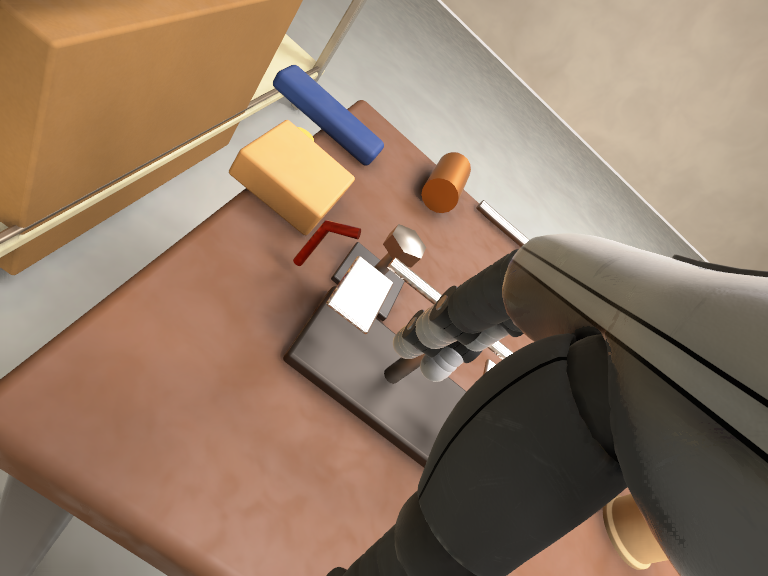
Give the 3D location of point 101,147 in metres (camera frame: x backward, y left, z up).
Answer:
(-0.901, 0.525, 0.261)

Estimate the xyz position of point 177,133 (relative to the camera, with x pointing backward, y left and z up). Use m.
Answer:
(-1.152, 0.491, 0.367)

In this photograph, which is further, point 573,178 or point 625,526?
point 573,178

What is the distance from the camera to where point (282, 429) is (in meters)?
0.366

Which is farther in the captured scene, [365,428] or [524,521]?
[365,428]

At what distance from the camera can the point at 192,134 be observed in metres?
1.237

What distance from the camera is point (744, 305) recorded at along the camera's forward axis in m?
0.063

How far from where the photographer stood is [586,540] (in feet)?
1.633

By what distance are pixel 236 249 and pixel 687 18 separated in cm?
497.4

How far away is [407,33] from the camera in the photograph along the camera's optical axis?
3405 millimetres

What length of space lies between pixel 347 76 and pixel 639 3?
3107 mm

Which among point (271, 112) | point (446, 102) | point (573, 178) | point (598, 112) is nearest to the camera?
point (271, 112)

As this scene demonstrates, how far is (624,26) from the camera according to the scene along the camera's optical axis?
4.184m

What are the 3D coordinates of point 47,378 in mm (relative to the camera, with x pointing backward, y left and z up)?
(-294, 204, -55)

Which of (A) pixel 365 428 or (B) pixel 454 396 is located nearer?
(A) pixel 365 428

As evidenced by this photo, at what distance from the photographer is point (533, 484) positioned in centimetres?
8.0

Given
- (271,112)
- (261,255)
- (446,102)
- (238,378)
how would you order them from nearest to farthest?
(238,378) → (261,255) → (271,112) → (446,102)

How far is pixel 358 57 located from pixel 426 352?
281.3 cm

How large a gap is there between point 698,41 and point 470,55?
76.11 inches

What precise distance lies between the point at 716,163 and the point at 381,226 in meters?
5.180

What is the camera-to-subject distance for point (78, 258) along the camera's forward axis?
1.124 meters

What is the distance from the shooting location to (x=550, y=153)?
386.0 centimetres

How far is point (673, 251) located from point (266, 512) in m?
4.991
